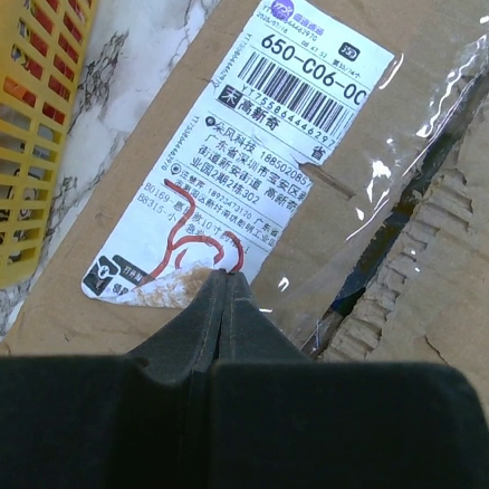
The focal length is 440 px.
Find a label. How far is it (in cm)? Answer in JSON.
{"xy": [217, 201], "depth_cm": 14.9}
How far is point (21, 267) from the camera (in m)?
0.307
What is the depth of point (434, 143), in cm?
14.6
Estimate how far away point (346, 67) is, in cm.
14.9
